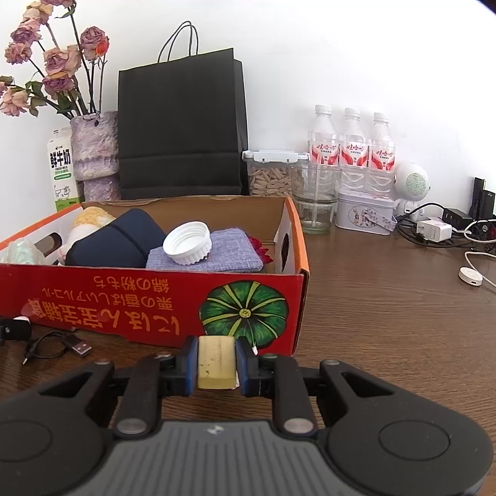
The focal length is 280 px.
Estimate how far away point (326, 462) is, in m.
0.043
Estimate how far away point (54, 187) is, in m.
0.605
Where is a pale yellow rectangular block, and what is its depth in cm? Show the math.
Location: (216, 361)
Endpoints: (218, 335), (218, 389)
Span in the image = 389 - 335 = 54 px
Actual span ≈ 2.3 cm
Depth = focal length * actual span / span in the image = 280 * 2.3 / 54 = 11.9 cm
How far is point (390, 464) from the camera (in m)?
0.037
